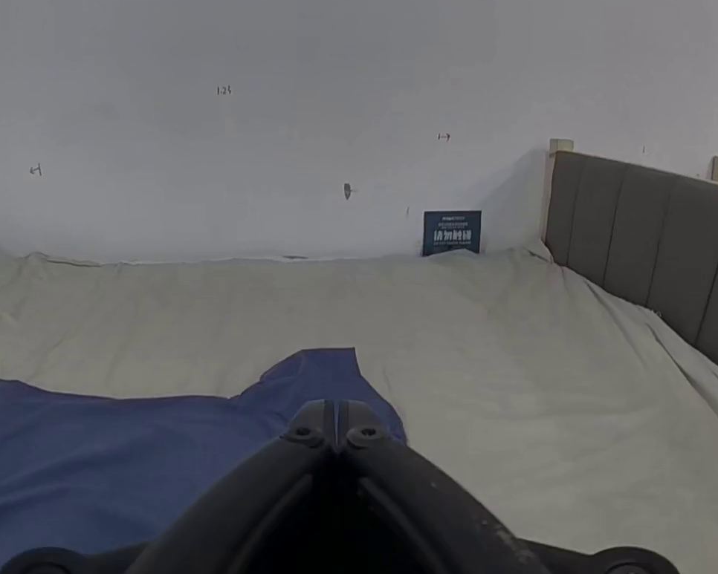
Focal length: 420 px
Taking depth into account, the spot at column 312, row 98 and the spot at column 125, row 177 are 58 cm apart.
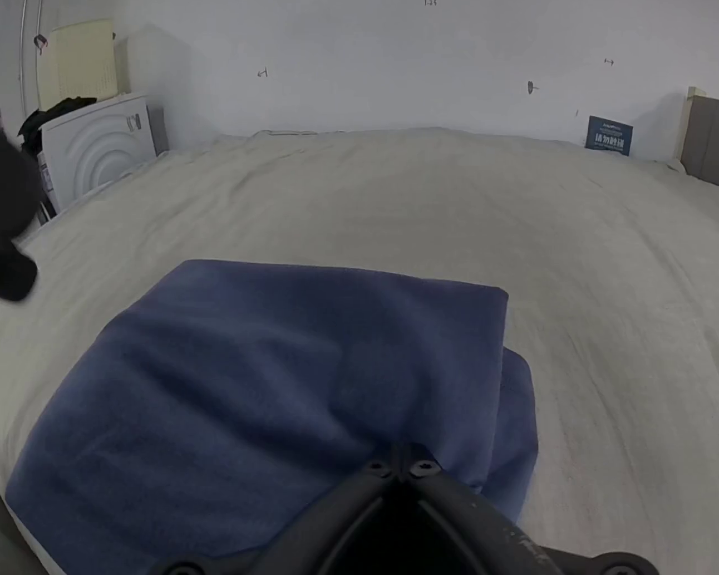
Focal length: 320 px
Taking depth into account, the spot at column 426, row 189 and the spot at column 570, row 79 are 91 cm apart.
